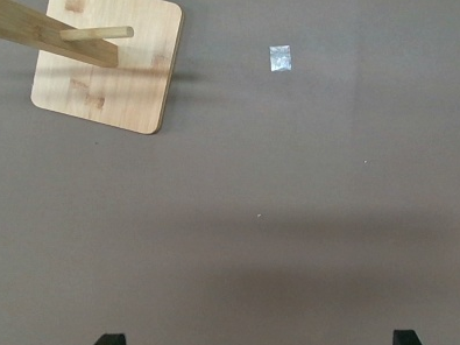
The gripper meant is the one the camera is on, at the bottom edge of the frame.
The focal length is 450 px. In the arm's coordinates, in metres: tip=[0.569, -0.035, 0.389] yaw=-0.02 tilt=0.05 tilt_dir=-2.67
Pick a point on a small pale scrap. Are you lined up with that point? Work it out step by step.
Small pale scrap: at (281, 62)
Going straight down, the gripper lands at: (297, 186)
Error right in the picture ≈ -0.018 m
Error up in the picture ≈ 0.150 m
Picture right, in the arm's axes = (cos(yaw), sin(yaw)) = (cos(-0.02), sin(-0.02)) = (1.000, -0.020)
Picture up, in the arm's axes = (-sin(yaw), cos(yaw)) = (0.020, 1.000)
Move = error right · picture right + error up · picture up = -0.018 · (1.000, -0.020) + 0.150 · (0.020, 1.000) = (-0.015, 0.150) m
Goal = tip + move = (0.569, -0.035) + (-0.015, 0.150) = (0.554, 0.115) m
Distance to move = √((-0.015)² + 0.150²) = 0.151 m
Lined up (within 0.02 m)? 0.151 ≥ 0.02, so no
